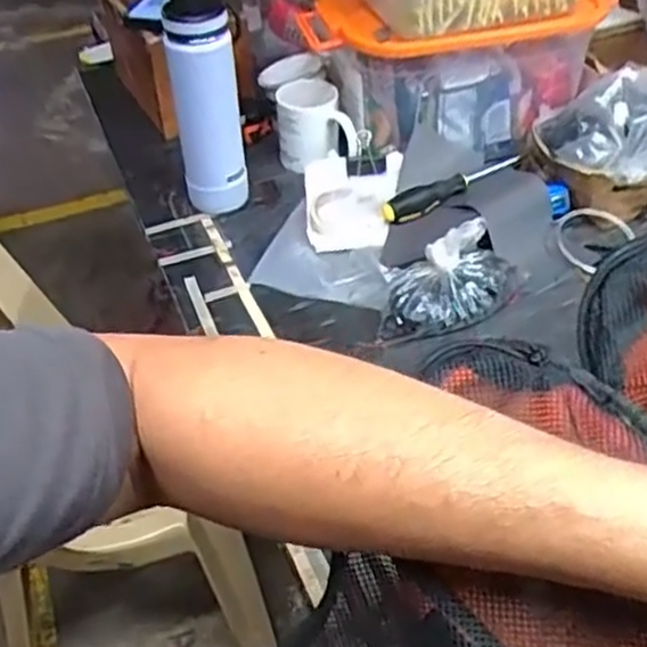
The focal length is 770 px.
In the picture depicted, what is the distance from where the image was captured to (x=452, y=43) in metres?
0.886

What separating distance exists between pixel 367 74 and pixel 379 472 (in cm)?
71.2

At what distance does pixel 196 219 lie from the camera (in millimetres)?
936

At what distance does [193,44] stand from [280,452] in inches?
25.30

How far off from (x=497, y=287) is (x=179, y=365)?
1.744 feet

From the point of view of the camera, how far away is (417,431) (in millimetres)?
282

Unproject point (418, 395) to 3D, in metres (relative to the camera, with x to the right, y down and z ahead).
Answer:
(0.037, 0.028, 0.296)

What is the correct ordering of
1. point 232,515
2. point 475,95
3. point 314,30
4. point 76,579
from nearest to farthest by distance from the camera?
point 232,515
point 475,95
point 314,30
point 76,579

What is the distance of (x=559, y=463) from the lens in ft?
0.841

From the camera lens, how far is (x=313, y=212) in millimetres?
932

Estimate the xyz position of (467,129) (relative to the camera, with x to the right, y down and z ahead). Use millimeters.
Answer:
(183, -247, 978)

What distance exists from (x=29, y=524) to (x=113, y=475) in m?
0.038

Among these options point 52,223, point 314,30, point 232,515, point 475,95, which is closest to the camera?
point 232,515

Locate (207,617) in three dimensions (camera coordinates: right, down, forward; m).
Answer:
(-0.209, 0.533, 1.388)

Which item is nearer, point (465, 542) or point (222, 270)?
point (465, 542)

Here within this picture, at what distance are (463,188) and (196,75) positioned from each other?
336 millimetres

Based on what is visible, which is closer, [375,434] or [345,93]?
[375,434]

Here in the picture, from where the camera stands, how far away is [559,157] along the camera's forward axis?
0.882m

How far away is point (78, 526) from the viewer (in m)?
0.313

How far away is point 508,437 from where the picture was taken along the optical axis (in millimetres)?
273

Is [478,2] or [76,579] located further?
[76,579]

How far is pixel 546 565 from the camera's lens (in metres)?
0.261

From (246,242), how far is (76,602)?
0.860 m
